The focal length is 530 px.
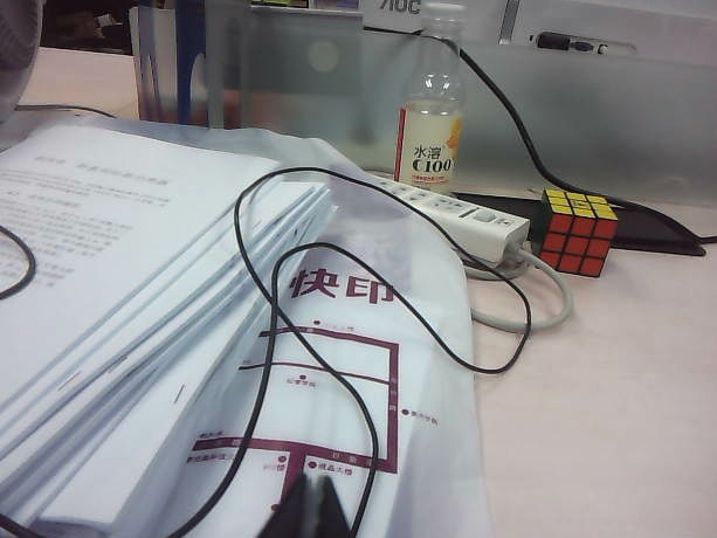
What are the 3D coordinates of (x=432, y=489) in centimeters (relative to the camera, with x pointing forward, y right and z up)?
(26.1, 3.6, -10.9)

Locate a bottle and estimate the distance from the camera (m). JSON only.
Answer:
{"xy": [432, 135], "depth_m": 0.536}

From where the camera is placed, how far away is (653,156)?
2.156 ft

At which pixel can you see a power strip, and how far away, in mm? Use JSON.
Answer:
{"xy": [449, 213], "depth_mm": 482}

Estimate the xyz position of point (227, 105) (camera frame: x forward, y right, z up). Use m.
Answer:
(0.569, -0.139, 0.174)

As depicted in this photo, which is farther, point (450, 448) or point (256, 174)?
point (256, 174)

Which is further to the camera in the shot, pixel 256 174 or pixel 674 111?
pixel 674 111

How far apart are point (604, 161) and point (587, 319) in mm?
319

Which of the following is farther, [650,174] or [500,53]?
[650,174]

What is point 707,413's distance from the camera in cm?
34.4

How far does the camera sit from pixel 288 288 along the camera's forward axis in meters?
0.367

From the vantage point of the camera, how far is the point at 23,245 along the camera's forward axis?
297mm

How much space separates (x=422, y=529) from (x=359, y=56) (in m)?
0.508

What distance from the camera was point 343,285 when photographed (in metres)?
0.378

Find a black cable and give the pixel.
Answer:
(269, 342)

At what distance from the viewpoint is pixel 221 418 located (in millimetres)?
267

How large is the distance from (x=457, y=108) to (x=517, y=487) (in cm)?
37.8

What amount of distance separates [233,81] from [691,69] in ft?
1.684

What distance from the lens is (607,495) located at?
0.927 feet

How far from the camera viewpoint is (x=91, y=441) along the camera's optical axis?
20.7cm
